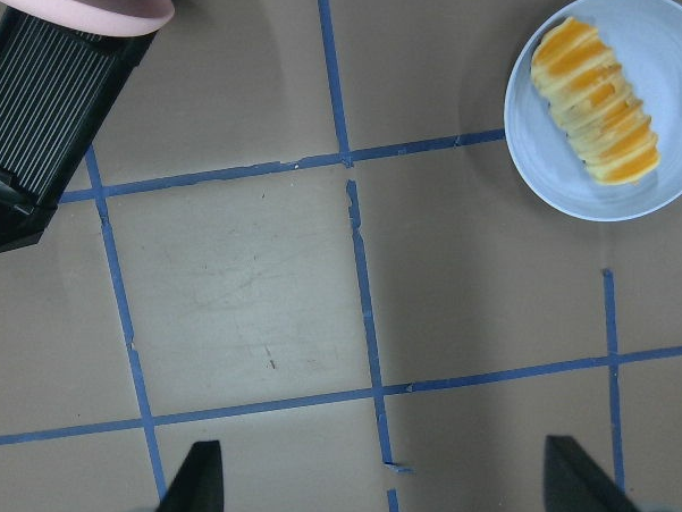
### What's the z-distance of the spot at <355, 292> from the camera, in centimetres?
approx. 52.3 cm

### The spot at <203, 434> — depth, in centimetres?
approx. 54.7 cm

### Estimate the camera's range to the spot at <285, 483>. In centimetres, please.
approx. 55.7 cm

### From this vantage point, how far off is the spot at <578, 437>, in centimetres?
approx. 55.0 cm

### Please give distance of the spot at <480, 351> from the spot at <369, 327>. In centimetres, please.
approx. 11.6 cm

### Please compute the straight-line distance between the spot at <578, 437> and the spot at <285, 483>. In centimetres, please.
approx. 31.2 cm

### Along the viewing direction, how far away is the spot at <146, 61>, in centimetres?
approx. 48.4 cm

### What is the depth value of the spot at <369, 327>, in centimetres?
approx. 52.9 cm

